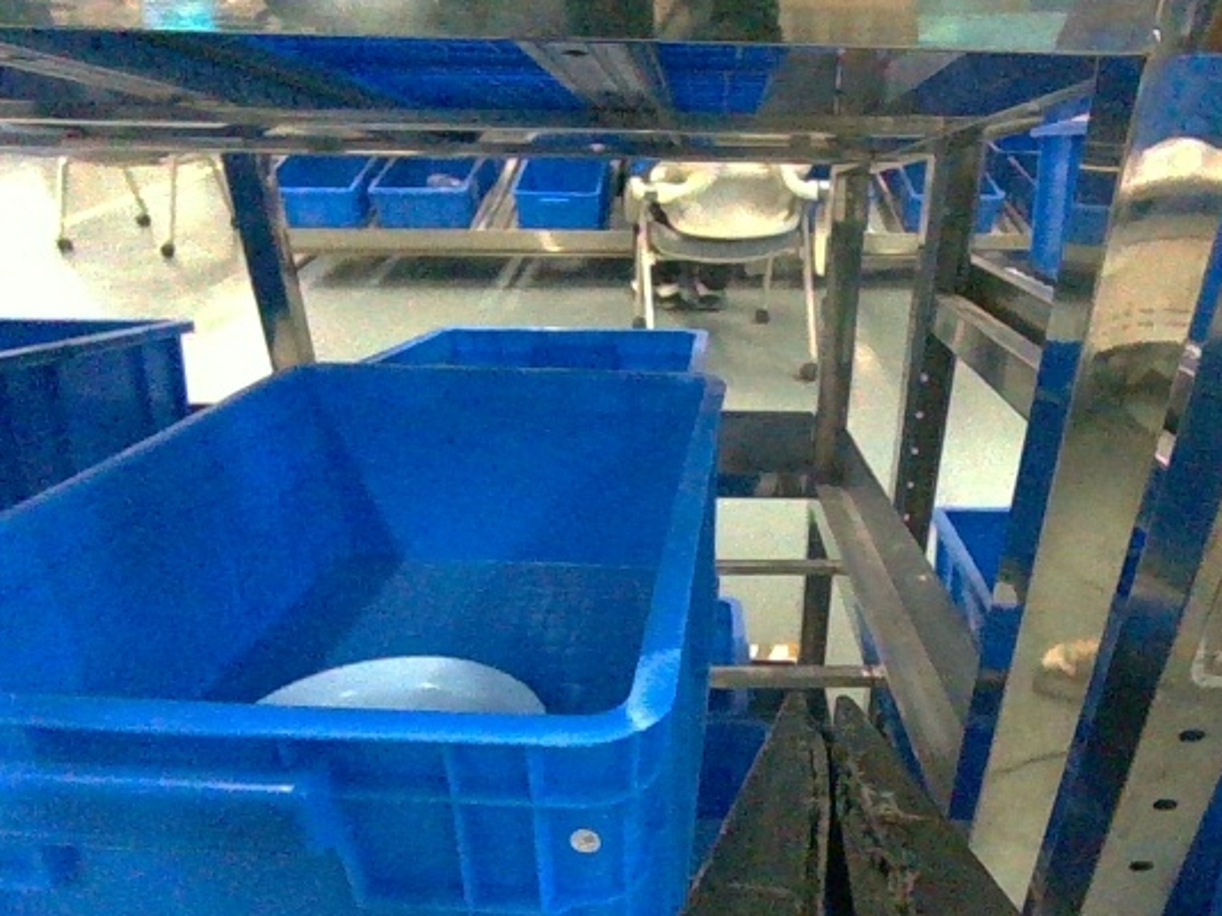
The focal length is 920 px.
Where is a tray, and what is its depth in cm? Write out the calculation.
Location: (409, 684)
Opposite edges: (301, 679), (529, 687)
Apparent size = √((529 − 301)² + (687 − 679)²) = 228 px
True size ≈ 14.0 cm
Depth = focal length × true size / apparent size = 920 × 14.0 / 228 = 56.5 cm
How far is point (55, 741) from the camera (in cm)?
28.7
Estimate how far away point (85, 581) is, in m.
0.47
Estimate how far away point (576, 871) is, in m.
0.31
